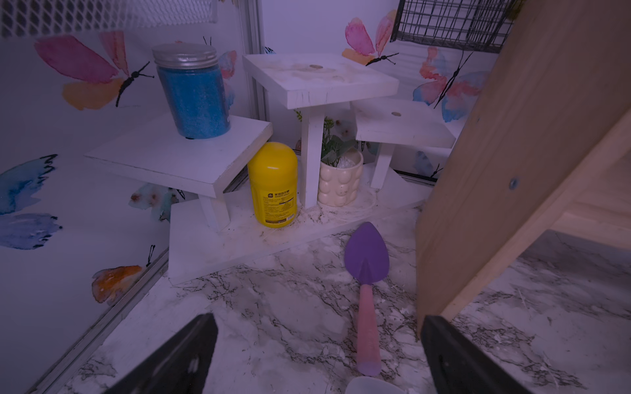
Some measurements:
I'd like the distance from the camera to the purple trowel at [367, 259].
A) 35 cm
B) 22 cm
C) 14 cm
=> A
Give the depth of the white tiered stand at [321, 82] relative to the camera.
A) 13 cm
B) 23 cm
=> B
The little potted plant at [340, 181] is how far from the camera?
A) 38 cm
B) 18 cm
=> A
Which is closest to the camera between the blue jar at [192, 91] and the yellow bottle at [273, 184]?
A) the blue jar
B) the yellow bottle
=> A
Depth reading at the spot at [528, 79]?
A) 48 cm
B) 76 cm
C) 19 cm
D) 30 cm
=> C
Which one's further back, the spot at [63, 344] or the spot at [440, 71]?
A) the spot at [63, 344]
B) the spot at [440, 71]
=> B
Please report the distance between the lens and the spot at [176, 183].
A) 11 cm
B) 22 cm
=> B
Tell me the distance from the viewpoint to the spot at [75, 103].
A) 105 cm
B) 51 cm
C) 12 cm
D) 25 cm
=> D
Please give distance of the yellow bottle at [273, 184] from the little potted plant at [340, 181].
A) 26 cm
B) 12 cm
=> B
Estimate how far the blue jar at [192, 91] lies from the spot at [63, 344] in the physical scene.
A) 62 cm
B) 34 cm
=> B
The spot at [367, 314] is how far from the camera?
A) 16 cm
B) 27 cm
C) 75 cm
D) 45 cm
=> B
